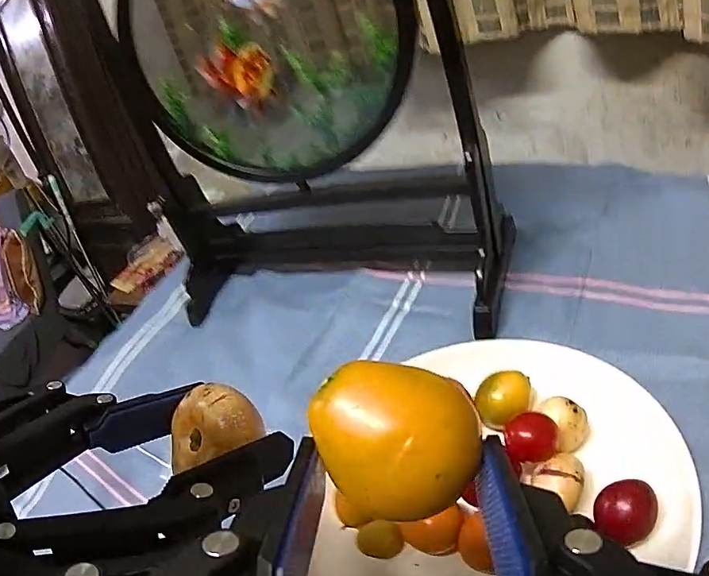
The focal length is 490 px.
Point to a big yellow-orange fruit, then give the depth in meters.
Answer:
[395,440], 0.100 meters

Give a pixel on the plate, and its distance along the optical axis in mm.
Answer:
(665, 444), 238 mm

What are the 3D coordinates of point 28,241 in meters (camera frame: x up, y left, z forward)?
(0.209, 1.319, 1.641)

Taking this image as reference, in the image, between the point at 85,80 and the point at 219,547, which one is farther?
the point at 85,80

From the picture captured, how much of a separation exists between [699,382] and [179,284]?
594 mm

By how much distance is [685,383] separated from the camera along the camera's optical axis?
0.907ft

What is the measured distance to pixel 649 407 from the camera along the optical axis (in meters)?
0.258

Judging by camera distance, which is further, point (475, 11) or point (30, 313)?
point (30, 313)

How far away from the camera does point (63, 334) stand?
1.843m

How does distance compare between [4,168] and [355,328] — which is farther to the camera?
[4,168]

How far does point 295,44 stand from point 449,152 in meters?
0.799

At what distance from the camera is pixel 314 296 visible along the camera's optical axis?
0.508 meters

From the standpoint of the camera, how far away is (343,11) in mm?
329

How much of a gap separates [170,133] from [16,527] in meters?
0.452

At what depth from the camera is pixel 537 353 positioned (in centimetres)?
32.5

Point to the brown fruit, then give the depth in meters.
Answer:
(217,424), 0.167 meters

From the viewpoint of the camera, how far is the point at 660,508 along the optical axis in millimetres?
217

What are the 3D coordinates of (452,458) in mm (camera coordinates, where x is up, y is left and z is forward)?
(-37, -21, 100)

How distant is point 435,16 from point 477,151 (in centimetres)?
11.2

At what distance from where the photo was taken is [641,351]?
0.311 metres
